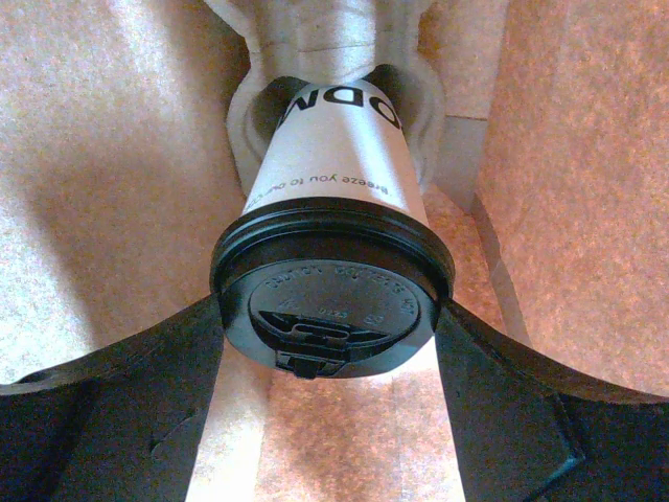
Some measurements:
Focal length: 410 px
1. Is the distance from the camera to pixel (568, 472) greater than the distance to pixel (384, 230)? Answer yes or no.
No
2. Tell me the distance between the camera and pixel (404, 257). I need it in cm. Leave out the unit.
12.4
3. Work out how far pixel (362, 325) is from pixel (404, 257). I need it in cm. Leave out the unit.
3.0
4. which one is more distant pixel (362, 325) or pixel (477, 409)
pixel (362, 325)
5. Measure how far pixel (477, 409) and pixel (365, 280) are from each other. I need it in cm. Leave out the unit.
4.6
